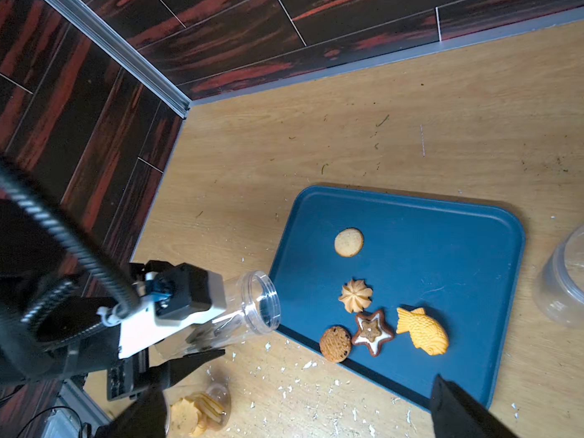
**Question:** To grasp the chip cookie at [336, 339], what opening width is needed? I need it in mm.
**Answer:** around 42 millimeters

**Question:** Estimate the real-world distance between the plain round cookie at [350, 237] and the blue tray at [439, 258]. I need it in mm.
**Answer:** around 115 millimeters

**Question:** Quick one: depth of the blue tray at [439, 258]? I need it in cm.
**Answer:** around 33.7 centimeters

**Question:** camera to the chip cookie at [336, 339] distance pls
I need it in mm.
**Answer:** around 357 millimeters

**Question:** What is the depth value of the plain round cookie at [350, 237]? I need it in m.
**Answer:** around 0.397 meters

